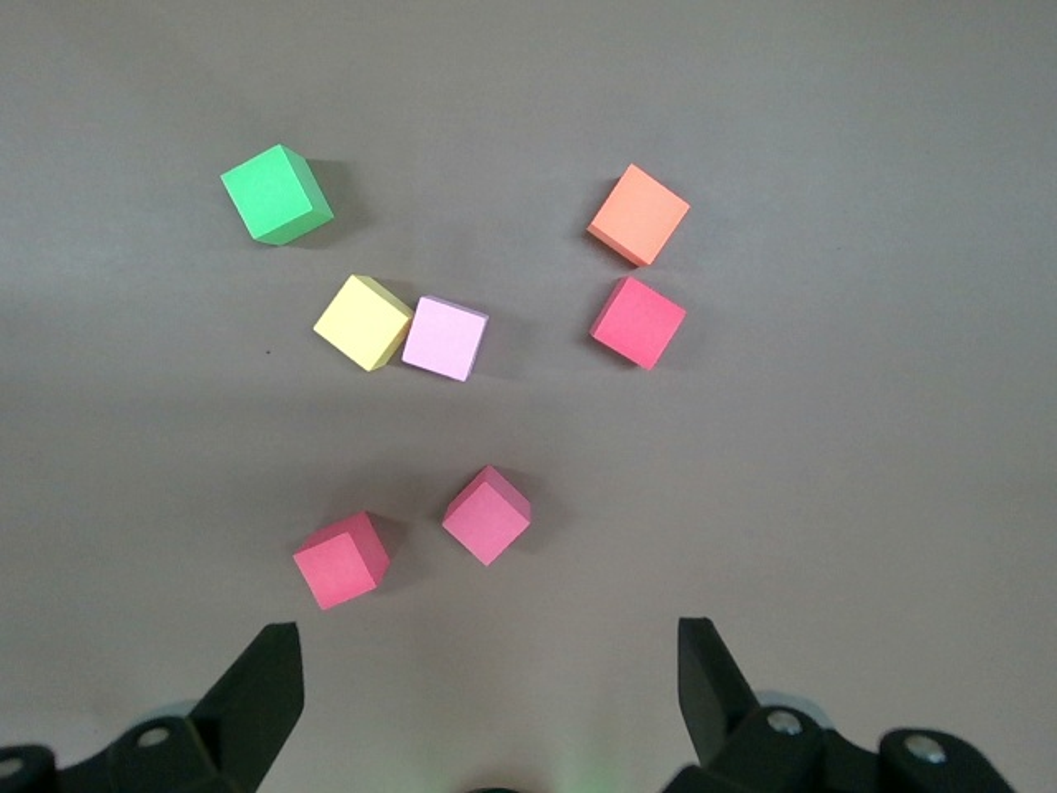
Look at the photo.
Operator: For the green block at (273, 189) to end up horizontally centred in the image, which way sideways does it need to move?
Robot: right
Operator: Across the image, toward the pink block at (489, 512), which way does the green block at (273, 189) need to go? Left or right?
Robot: right
Operator: right or left: where does the pink cube at (636, 322) have to go to get to the green block at (273, 189)?
Robot: left
Operator: To reach the pink cube at (636, 322), does the yellow block at (365, 321) need to go left or right, judging by the image?
Robot: right
Operator: Hey, can you tell me if the yellow block at (365, 321) is wider than 5 cm?
Robot: yes
Operator: Which vertical direction in the frame gets the pink block at (489, 512) over to the yellow block at (365, 321)?
Robot: up
